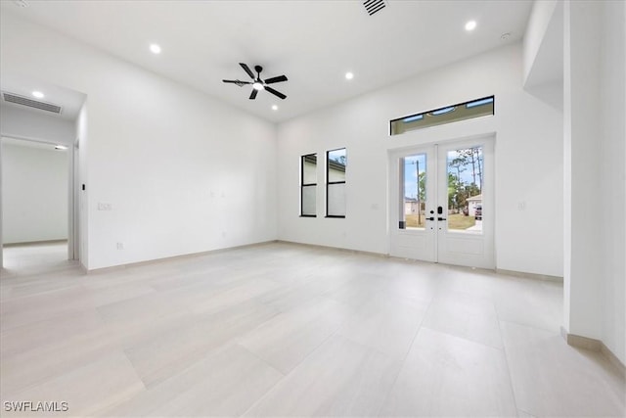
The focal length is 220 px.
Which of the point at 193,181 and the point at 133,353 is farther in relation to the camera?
the point at 193,181

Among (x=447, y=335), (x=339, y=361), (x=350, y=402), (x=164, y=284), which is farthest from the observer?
(x=164, y=284)

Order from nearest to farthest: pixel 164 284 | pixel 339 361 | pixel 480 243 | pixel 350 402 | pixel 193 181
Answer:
pixel 350 402 < pixel 339 361 < pixel 164 284 < pixel 480 243 < pixel 193 181

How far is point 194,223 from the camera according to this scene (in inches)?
208

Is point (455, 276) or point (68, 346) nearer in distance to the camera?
point (68, 346)

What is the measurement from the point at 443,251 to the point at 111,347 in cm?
513

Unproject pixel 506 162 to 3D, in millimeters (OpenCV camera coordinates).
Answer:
(3277, -780, 3775)

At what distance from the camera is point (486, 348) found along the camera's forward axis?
1854mm

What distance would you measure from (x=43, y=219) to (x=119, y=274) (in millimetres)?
6650

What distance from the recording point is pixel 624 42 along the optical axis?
61.6 inches

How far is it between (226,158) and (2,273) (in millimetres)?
4540

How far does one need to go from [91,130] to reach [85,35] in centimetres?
148

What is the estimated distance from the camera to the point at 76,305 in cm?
265

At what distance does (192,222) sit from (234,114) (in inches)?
123

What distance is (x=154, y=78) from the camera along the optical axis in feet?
15.1

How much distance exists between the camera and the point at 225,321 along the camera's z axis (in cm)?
227

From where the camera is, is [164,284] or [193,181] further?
[193,181]

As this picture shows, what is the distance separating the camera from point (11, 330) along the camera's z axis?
6.91 feet

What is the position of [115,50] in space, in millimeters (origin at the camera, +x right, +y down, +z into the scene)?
(-3492, -2808, 3943)

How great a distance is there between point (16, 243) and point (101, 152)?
6622 millimetres

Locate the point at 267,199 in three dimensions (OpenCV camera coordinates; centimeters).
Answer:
(-144, -31, 704)

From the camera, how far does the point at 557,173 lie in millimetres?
3439

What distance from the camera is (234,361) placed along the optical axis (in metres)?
1.67
